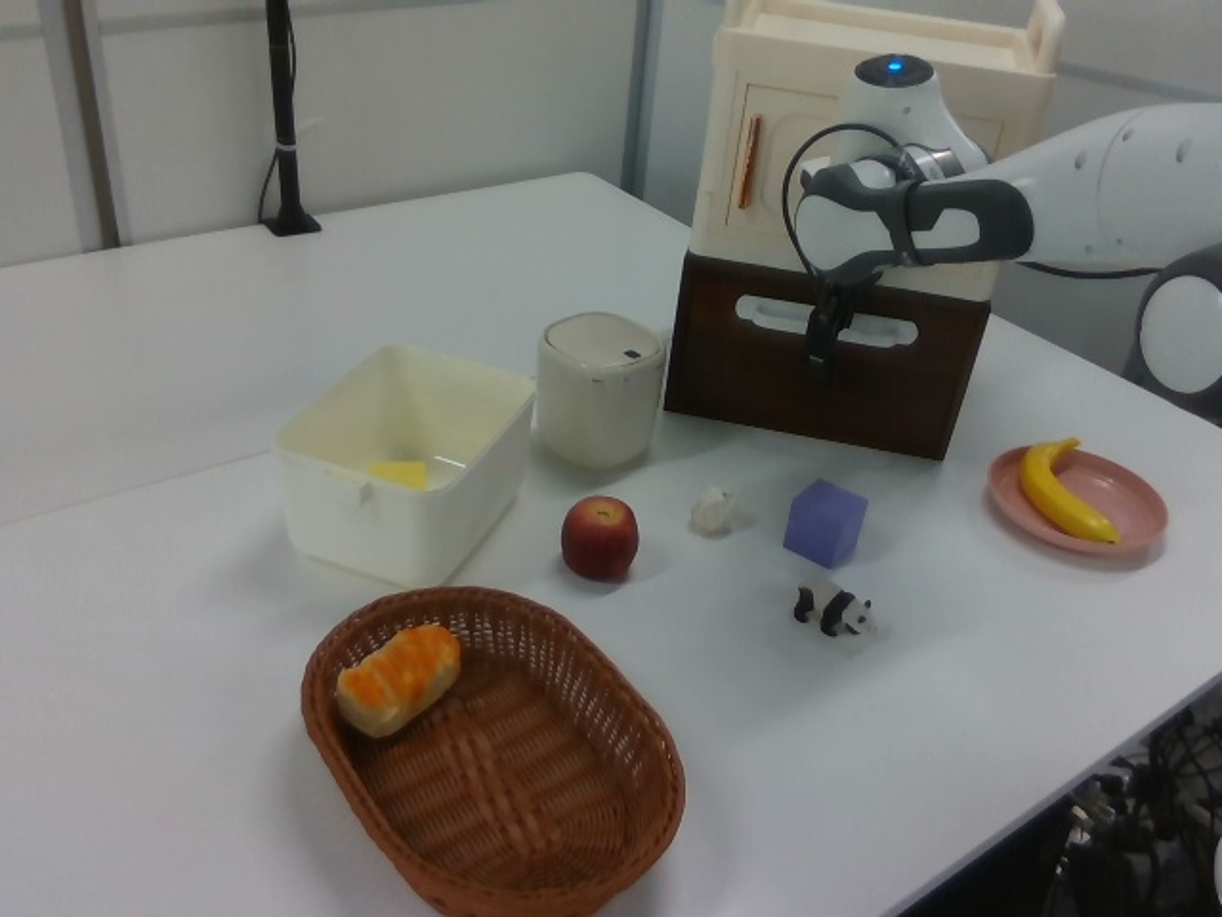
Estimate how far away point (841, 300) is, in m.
1.194
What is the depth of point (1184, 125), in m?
0.734
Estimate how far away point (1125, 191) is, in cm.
75.9
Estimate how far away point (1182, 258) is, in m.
0.756
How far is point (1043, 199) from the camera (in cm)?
81.2
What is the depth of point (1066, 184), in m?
0.799
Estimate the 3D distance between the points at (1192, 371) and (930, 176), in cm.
37.7
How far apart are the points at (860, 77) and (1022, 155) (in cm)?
23.0
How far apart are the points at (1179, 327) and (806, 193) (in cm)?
39.9
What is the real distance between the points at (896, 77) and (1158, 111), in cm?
28.5
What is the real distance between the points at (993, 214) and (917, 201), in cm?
7.3
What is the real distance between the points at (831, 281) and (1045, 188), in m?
0.382
